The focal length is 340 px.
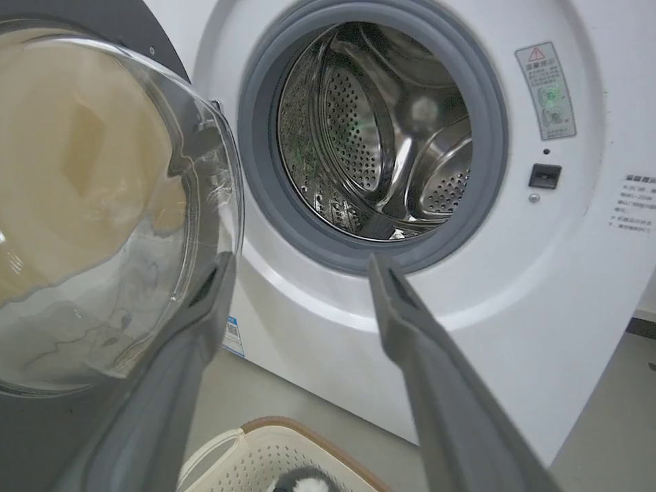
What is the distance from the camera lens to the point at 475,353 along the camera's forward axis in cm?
41.7

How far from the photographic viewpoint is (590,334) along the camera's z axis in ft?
1.132

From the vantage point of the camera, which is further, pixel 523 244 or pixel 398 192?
pixel 398 192

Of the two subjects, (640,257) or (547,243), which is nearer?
(640,257)

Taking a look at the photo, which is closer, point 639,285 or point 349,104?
point 639,285

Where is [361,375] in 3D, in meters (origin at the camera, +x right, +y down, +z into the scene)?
(0.052, 0.205, 0.540)

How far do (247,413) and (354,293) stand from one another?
34.0cm

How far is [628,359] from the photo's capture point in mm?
740

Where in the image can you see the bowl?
[31, 204]

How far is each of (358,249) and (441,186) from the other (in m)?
0.353

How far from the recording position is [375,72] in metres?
0.704

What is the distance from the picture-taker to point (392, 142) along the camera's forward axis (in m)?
0.754

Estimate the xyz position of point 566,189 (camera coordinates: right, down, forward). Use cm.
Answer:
(21.2, -5.1, 31.5)

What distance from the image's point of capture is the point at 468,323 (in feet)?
1.335

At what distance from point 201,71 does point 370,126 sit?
417mm

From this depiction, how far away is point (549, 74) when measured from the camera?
285mm

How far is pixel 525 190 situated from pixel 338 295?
10.90 inches

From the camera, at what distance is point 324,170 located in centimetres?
83.4
